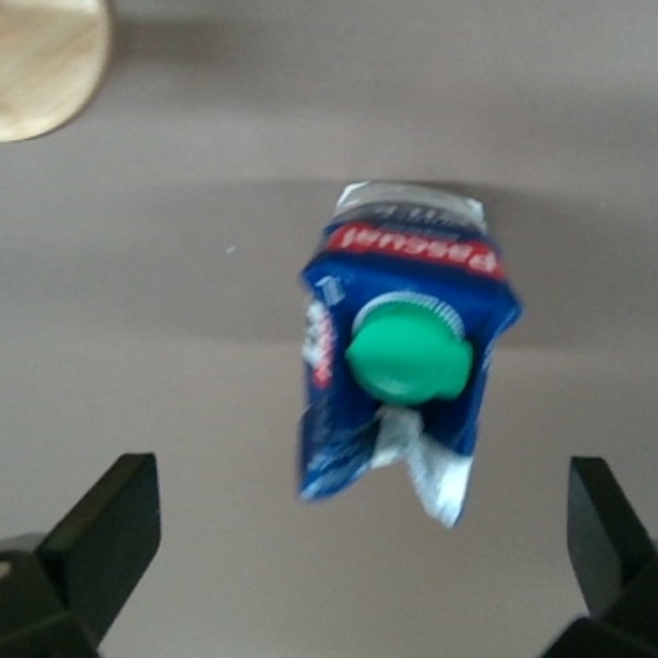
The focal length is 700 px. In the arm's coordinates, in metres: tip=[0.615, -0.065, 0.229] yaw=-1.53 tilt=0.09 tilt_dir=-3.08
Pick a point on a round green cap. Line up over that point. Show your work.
Round green cap: at (407, 356)
Going straight down, the gripper lands at: (372, 408)
Gap right in the image ≈ 0.011 m
Gap up in the image ≈ 0.019 m
Image right, in the arm's axes = (cos(yaw), sin(yaw)) = (cos(-1.53), sin(-1.53)) = (0.041, -0.999)
Image up, in the arm's axes = (-sin(yaw), cos(yaw)) = (0.999, 0.041)
Move = gap right · image right + gap up · image up = 0.011 · (0.041, -0.999) + 0.019 · (0.999, 0.041) = (0.019, -0.010) m
New position = tip + move = (0.615, -0.065) + (0.019, -0.010) = (0.634, -0.075) m
Distance to move = √(0.019² + (-0.010)²) = 0.021 m
Lined up before moving (within 0.02 m)? 0.021 ≥ 0.02, so no
